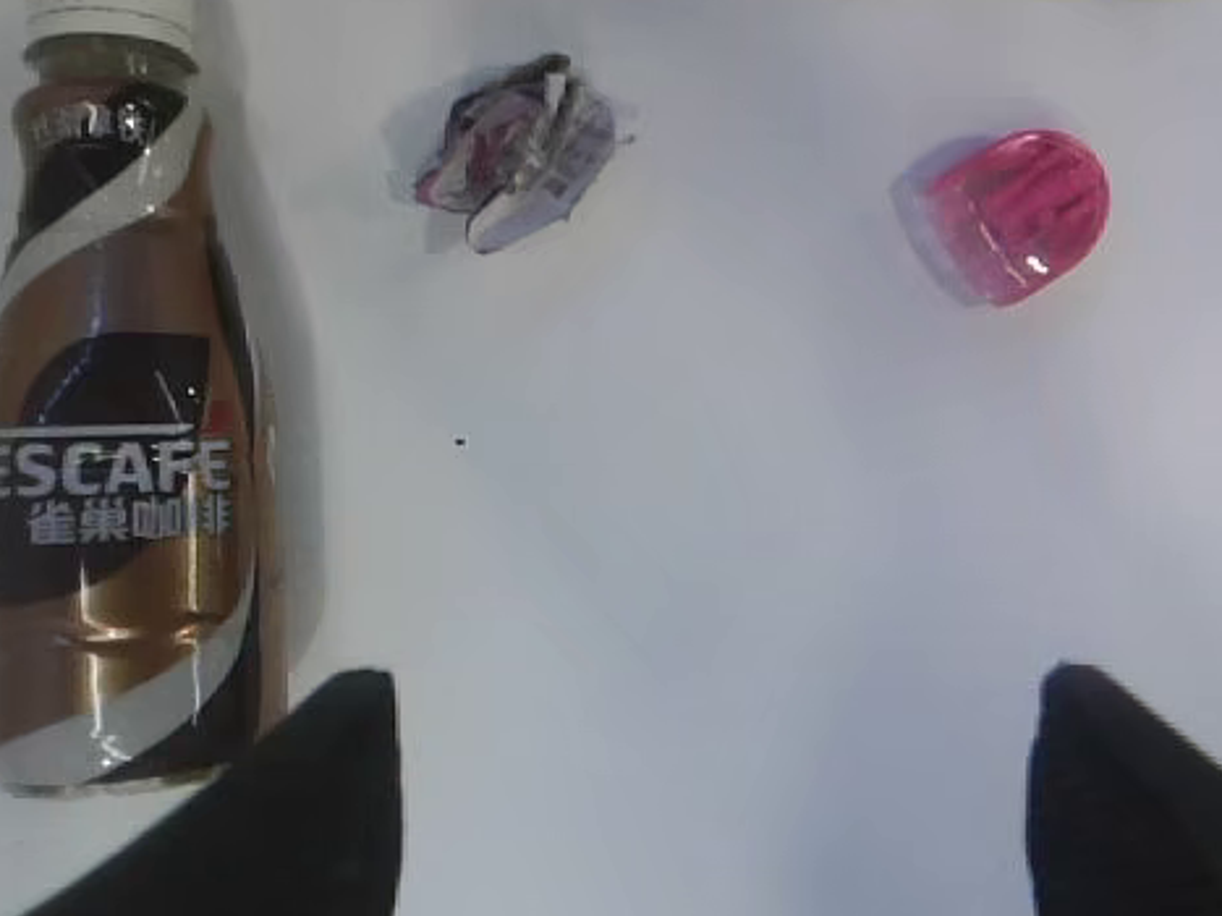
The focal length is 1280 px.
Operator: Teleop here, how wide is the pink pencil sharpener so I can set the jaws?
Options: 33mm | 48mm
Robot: 48mm
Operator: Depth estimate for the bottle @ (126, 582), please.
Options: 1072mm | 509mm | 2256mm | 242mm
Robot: 242mm
